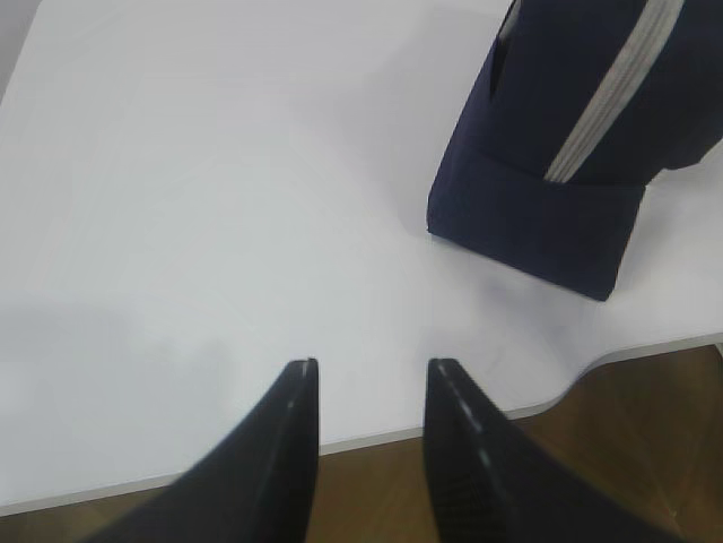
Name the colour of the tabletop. White
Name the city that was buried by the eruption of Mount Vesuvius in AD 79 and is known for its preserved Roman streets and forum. The city was Pompeii.
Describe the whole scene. A mostly bare table is seen from above, with a dark fabric item that has a pale stripe lying near the upper right. Two dark, blurry gripper fingers reach in from the bottom edge. A brown floor shows beyond the table's edge.
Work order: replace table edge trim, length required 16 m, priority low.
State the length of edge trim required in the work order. The work order requires 16 m of edge trim.
depth check: point 547,68 beyond point 103,423? Answer yes or no. No.
Judging from the image, how far is point 547,68 from the point at 565,148? Answer in a sentence. Taking depth into account, point 547,68 and the point at 565,148 are 0.047 m apart.
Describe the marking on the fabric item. A light grey stripe
